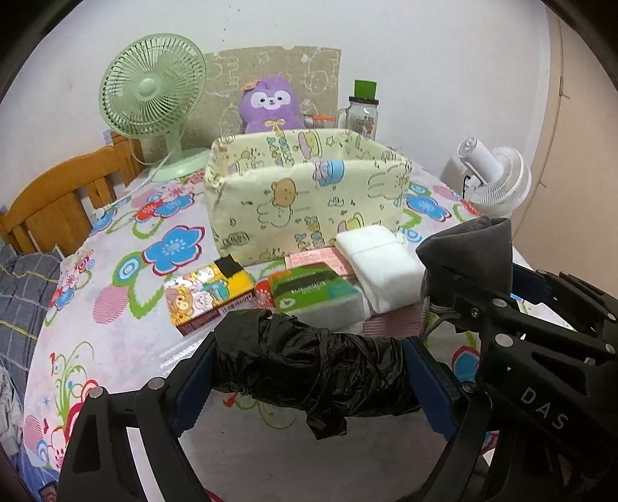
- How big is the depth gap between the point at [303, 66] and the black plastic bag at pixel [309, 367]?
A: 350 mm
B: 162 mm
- A
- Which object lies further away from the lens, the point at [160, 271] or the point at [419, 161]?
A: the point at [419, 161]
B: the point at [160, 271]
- A
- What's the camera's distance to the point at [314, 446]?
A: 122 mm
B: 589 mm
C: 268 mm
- A
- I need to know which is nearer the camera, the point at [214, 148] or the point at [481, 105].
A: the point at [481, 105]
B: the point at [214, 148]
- B
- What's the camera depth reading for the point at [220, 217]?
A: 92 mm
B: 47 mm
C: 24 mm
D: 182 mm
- D
